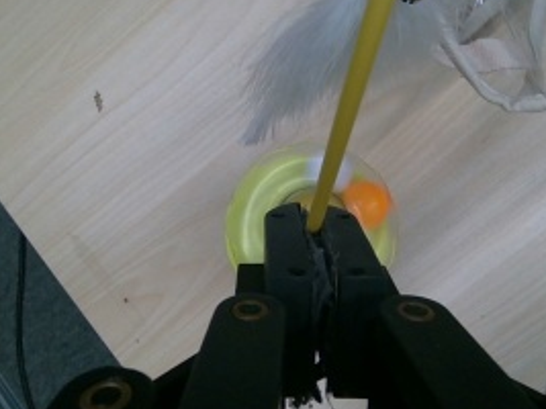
What's the camera depth reading for pixel (172, 107)? Tell me briefly.
Answer:
332 millimetres, roughly.
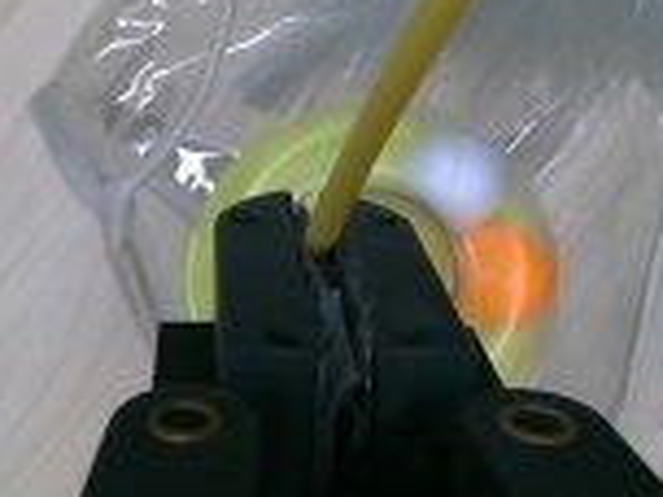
What's the camera depth reading for pixel (242, 359)? Tell me briefly.
Answer:
87 millimetres, roughly.
